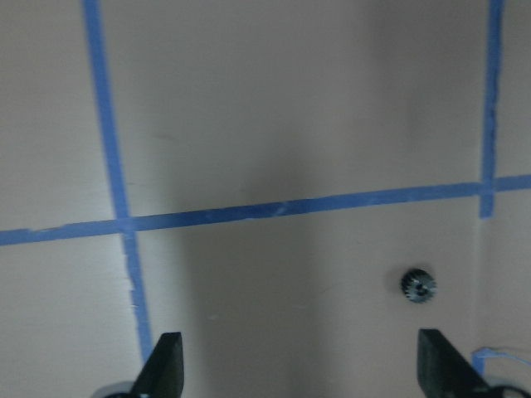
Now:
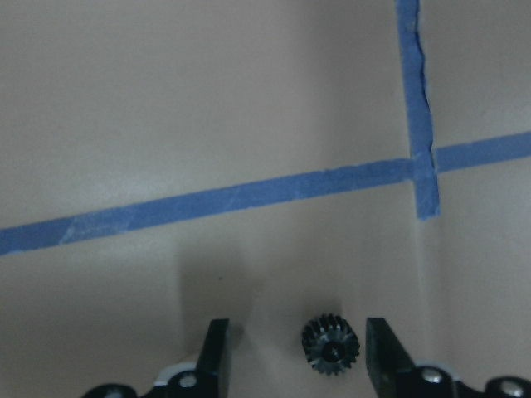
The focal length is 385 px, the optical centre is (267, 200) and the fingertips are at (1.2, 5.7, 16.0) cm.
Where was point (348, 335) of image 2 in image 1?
[431, 281]
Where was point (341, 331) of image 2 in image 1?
[427, 278]
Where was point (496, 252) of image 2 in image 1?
[524, 242]
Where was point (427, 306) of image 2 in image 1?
[477, 270]
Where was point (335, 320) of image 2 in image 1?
[423, 272]
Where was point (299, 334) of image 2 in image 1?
[400, 278]
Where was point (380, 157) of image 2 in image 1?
[461, 180]
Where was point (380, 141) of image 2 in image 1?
[463, 171]
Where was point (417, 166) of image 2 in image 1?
[483, 187]
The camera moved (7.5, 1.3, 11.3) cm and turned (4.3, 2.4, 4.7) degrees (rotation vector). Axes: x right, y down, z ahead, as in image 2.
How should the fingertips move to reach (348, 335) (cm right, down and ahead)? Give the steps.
In image 1: (431, 281)
Lens distortion: small
Without the rotation = (431, 281) rotated by (-4.3, -2.4, -4.7) degrees = (422, 297)
Shift in x = 422 - 348 = 74 px
Pixels from centre = 422 - 267 = 155 px
Depth = (focal length * move right - pixels from centre * move ahead) / shift = (385 * 7.5 - 155 * 11.3) / 74 = (2887.5 - 1751.5) / 74 = 1136 / 74 = 15.4 cm
Right of the camera = (x - centre x) * depth / focal length = (348 - 267) * 15.4 / 385 = 3.2 cm
Down from the camera = (y - centre y) * depth / focal length = (335 - 200) * 15.4 / 385 = 5.4 cm
From the fingertips = (right, down, depth) - fingertips = (3.2, 5.4, 15.4) - (1.2, 5.7, 16.0) = (2.0, -0.3, -0.6) cm
Between the fingers? maybe
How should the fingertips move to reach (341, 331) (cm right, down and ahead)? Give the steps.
In image 1: (427, 278)
Lens distortion: small
Without the rotation = (427, 278) rotated by (-4.3, -2.4, -4.7) degrees = (418, 294)
Shift in x = 418 - 341 = 77 px
Pixels from centre = 418 - 267 = 151 px
Depth = (focal length * move right - pixels from centre * move ahead) / shift = (385 * 7.5 - 151 * 11.3) / 77 = (2887.5 - 1706.3) / 77 = 1181.2 / 77 = 15.3 cm
Right of the camera = (x - centre x) * depth / focal length = (341 - 267) * 15.3 / 385 = 2.9 cm
Down from the camera = (y - centre y) * depth / focal length = (331 - 200) * 15.3 / 385 = 5.2 cm
From the fingertips = (right, down, depth) - fingertips = (2.9, 5.2, 15.3) - (1.2, 5.7, 16.0) = (1.7, -0.5, -0.7) cm
Between the fingers? yes
